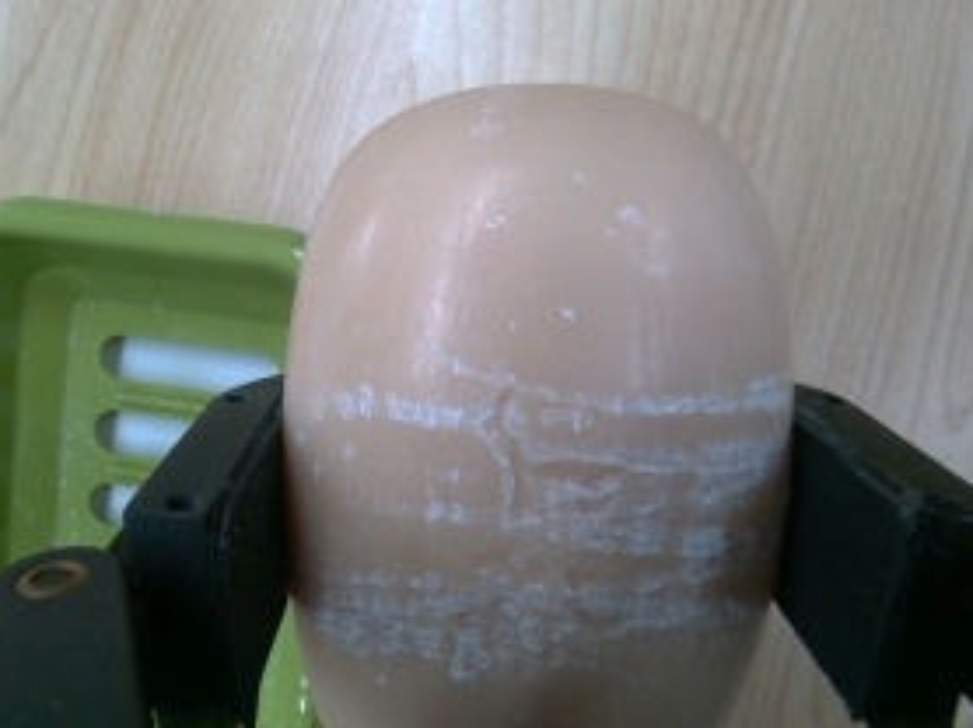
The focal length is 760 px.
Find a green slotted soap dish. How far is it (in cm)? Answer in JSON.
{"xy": [1, 330], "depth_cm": 17.0}
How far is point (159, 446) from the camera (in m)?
0.177
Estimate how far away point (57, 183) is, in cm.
18.2
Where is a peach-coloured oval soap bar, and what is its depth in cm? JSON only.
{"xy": [533, 435], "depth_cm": 6.9}
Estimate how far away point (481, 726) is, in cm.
7.6
